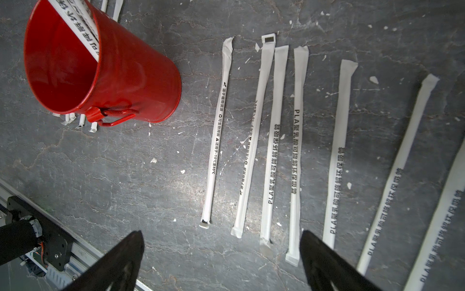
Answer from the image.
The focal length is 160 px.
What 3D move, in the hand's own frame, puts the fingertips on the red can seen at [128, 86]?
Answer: left 0.091 metres / up 0.066 metres / forward 0.096 metres
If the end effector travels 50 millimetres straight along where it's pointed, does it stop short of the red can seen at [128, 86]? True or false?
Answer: true
